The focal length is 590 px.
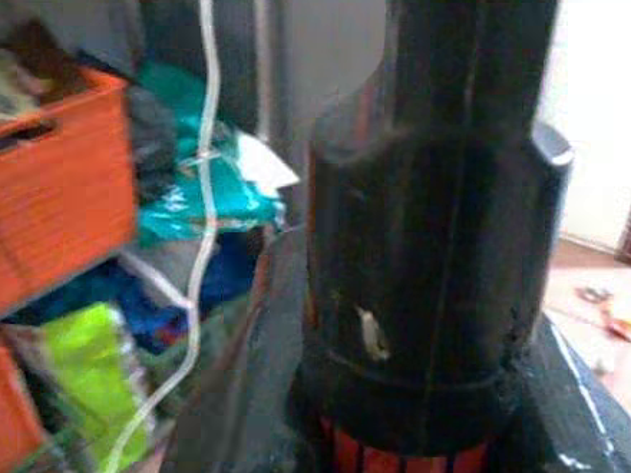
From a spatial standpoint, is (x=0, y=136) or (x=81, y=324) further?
(x=81, y=324)

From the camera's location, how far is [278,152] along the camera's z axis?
1094mm

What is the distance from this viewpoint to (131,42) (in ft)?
3.722

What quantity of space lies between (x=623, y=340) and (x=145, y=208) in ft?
3.365

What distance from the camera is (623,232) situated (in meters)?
1.420

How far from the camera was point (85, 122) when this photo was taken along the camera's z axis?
68.0 cm

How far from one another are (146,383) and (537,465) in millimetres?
953

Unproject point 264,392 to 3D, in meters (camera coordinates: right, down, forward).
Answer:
(-0.005, 0.016, 0.060)

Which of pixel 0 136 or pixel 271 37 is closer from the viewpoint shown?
pixel 0 136

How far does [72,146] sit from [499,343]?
27.41 inches

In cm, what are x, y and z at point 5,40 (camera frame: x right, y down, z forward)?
(-41.6, -26.2, 81.0)

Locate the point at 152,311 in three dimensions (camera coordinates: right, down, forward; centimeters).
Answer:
(-25.1, 11.7, 91.1)

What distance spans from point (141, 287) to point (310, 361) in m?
0.905

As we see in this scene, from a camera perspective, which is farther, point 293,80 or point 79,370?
point 293,80

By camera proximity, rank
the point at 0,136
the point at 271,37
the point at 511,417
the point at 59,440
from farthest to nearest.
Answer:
the point at 271,37, the point at 59,440, the point at 0,136, the point at 511,417

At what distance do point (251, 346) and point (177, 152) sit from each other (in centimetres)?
87.5

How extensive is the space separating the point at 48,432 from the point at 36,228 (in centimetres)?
34.1

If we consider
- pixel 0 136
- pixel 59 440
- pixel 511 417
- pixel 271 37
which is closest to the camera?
pixel 511 417

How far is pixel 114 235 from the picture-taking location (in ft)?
2.564

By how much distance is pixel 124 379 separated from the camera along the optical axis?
897 mm

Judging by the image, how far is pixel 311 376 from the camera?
0.061 metres

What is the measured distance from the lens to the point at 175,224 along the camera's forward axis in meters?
0.813

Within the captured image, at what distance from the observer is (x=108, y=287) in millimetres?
876
